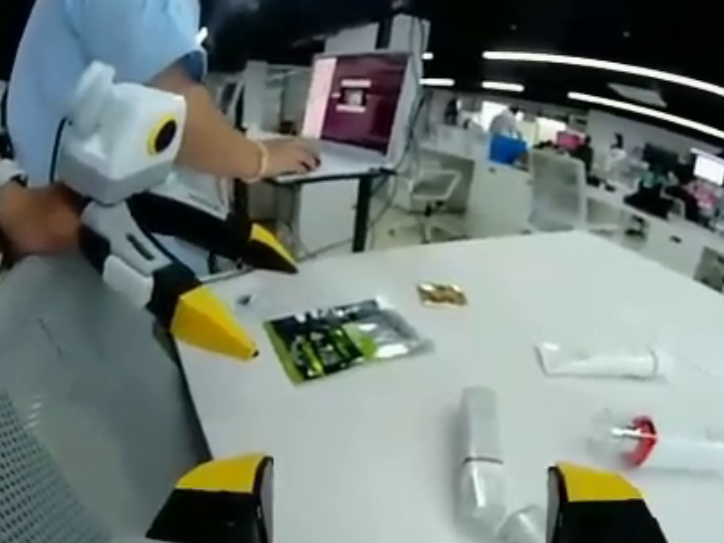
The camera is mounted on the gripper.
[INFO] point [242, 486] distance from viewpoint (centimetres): 8.5
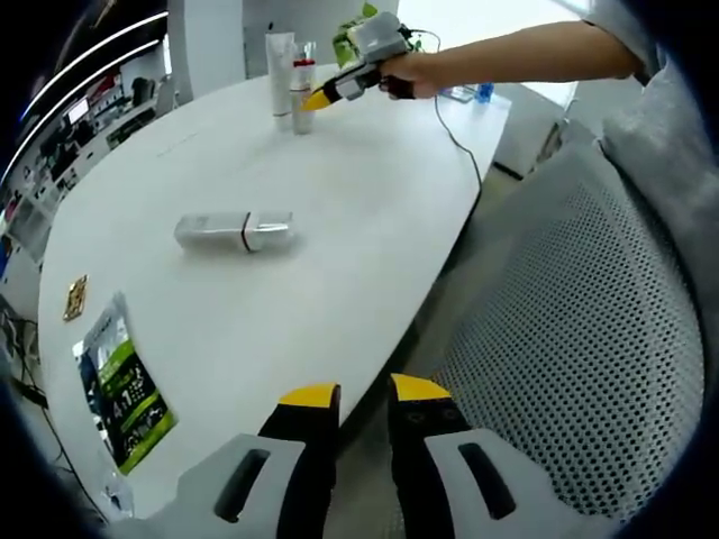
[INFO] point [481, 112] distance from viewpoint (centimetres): 59.6
